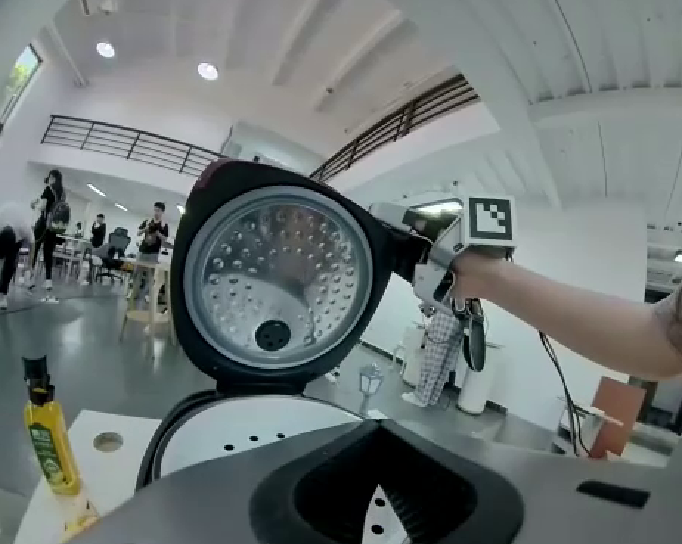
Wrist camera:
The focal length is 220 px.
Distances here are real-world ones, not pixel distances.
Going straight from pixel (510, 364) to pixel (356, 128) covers 24.6 ft.
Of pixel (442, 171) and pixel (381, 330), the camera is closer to pixel (442, 171).
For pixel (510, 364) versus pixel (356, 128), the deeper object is pixel (356, 128).
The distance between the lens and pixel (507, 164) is 6.3 ft.
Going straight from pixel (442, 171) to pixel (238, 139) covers 21.3 ft.
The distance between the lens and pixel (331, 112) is 21.5 ft.
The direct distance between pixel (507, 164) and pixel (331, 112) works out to 20.9 ft.
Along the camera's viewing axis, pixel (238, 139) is 20.9 ft out.
